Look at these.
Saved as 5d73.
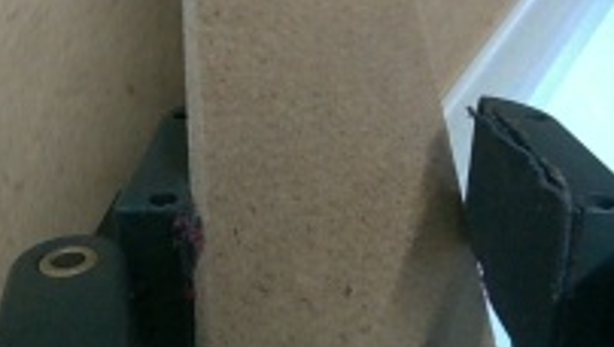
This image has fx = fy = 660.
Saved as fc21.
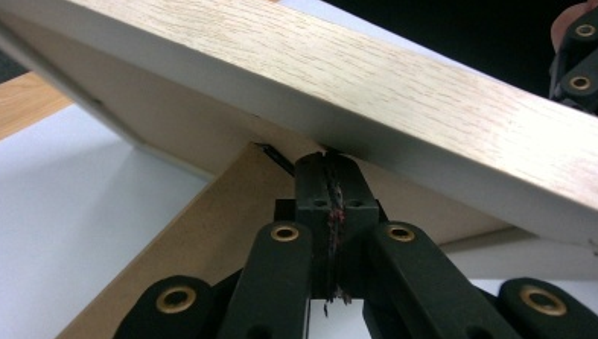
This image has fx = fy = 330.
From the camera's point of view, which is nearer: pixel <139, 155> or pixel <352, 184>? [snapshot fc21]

Pixel <352, 184>

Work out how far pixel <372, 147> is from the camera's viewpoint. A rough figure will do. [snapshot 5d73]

10 cm

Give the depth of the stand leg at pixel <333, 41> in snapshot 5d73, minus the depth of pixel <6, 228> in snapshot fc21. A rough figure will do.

-13 cm

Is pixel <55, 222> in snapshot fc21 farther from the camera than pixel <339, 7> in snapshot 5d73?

Yes

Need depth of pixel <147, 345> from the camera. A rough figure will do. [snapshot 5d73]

8 cm

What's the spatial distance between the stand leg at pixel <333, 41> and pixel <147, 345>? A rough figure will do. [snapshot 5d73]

5 cm

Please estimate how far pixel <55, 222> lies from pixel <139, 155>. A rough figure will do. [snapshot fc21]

8 cm

